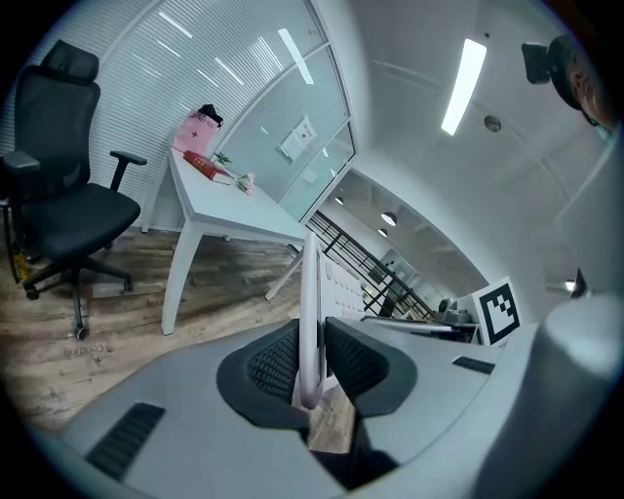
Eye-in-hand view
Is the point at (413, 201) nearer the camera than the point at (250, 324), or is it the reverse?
point at (250, 324)

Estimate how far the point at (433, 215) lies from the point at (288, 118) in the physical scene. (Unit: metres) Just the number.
2.87

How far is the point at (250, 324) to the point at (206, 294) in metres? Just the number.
0.41

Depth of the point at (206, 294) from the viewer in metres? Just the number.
0.97

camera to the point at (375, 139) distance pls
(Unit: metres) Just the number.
2.60

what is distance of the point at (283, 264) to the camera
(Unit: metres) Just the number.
2.29

